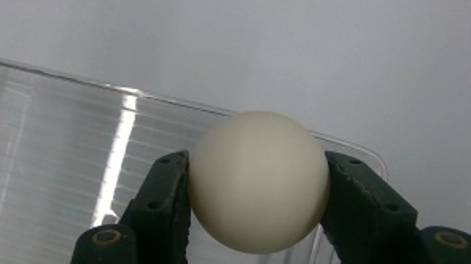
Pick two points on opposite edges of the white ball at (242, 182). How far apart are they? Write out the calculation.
Actual size ≈ 3.3 cm
Opposite edges: (190, 182), (328, 182)
Size in the image = 328 − 190 = 138 px
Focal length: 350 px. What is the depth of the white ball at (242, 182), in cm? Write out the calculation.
Depth = focal length × actual size / size in the image = 350 × 3.3 / 138 = 8.4 cm
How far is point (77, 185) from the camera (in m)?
0.232
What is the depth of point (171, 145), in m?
0.227
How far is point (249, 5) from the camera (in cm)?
22.3
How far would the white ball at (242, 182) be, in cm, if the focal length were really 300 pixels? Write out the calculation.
Depth = focal length × actual size / size in the image = 300 × 3.3 / 138 = 7.2 cm
